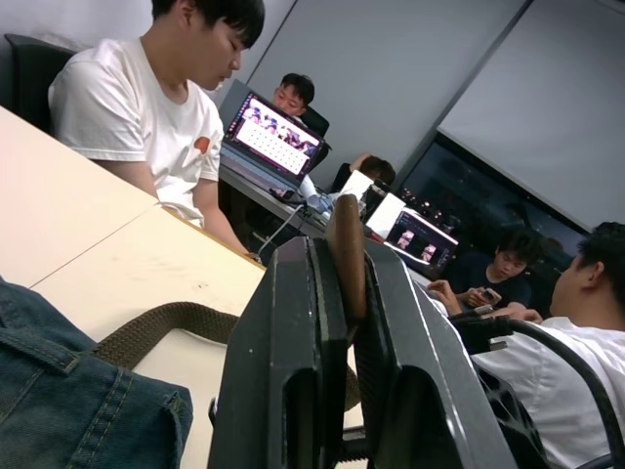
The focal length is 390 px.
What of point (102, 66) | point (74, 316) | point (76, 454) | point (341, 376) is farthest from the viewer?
point (102, 66)

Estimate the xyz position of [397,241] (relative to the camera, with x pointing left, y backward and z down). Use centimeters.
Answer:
(-30.0, -135.5, 2.6)

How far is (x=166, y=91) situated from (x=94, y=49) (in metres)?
0.15

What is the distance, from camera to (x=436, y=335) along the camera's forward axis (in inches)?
2.46

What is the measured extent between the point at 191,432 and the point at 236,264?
32.0 cm

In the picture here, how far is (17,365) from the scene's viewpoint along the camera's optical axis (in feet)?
0.78

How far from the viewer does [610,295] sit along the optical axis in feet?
2.77

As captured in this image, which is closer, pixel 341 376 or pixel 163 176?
pixel 341 376

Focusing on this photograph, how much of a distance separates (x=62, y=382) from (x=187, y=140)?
73.7 cm

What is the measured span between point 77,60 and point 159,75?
0.529 feet

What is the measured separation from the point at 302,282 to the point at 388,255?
20 mm

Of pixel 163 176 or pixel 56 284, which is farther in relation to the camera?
pixel 163 176

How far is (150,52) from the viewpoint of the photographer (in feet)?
2.67

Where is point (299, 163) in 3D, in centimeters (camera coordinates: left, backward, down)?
(4.0, -118.2, -21.7)

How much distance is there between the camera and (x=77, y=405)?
24.1 centimetres

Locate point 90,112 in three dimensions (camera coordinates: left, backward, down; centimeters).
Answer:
(40.5, -69.6, -22.2)

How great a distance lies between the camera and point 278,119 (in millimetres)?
1127

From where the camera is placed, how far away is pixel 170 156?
2.850 ft

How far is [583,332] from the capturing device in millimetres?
761

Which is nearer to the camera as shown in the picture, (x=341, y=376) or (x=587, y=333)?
(x=341, y=376)

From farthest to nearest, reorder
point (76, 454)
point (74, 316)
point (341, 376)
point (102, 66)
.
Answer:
point (102, 66) → point (74, 316) → point (76, 454) → point (341, 376)

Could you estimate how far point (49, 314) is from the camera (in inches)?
11.09
